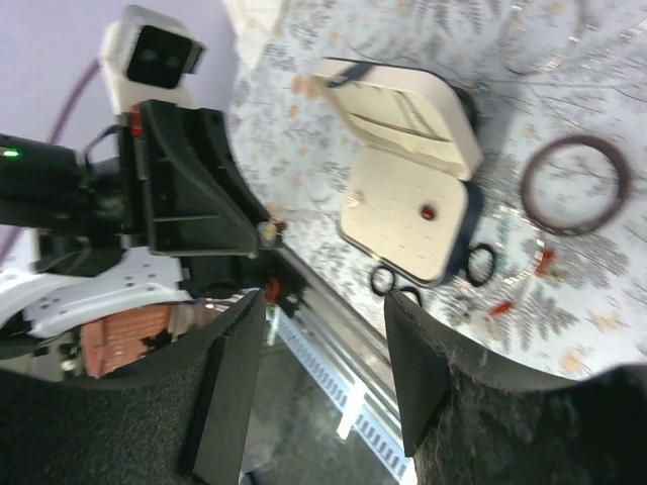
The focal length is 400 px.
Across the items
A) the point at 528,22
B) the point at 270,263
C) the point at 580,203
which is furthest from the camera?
the point at 270,263

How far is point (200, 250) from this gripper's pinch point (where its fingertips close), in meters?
0.130

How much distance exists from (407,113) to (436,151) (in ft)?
0.144

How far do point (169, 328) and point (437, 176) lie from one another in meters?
0.888

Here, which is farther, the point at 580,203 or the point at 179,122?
the point at 580,203

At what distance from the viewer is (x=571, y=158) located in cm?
30.8

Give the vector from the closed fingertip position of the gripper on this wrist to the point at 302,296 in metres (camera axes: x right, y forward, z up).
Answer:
(-0.035, 0.438, -0.055)

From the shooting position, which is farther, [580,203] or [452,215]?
[452,215]

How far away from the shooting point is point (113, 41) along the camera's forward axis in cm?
24.8

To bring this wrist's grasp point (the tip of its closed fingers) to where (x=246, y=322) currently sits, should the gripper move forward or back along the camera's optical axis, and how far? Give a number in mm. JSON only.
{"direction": "back", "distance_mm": 35}

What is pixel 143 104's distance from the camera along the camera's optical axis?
0.823 feet

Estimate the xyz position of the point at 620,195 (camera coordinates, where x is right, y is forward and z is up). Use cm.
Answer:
(21.0, 28.0, 3.7)

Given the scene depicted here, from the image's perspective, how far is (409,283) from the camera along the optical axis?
0.434 meters

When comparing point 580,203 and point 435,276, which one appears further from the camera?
point 435,276

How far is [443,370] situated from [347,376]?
1.518 feet

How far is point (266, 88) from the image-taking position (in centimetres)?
64.9

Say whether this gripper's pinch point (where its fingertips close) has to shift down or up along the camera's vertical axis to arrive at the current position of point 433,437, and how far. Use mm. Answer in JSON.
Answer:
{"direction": "down", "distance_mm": 22}

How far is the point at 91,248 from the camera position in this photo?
32.7 cm

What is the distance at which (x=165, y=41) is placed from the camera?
25.9 centimetres

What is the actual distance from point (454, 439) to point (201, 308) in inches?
34.49

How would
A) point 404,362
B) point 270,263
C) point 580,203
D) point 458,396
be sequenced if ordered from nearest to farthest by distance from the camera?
point 458,396 < point 404,362 < point 580,203 < point 270,263

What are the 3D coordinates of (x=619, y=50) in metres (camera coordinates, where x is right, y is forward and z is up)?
(0.211, 0.283, 0.142)

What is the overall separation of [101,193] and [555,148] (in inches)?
13.96

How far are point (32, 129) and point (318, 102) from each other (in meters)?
0.474

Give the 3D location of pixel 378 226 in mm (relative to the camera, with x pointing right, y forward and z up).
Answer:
(55, 423, 22)

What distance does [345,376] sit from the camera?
520 mm

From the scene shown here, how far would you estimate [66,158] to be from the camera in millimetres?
277
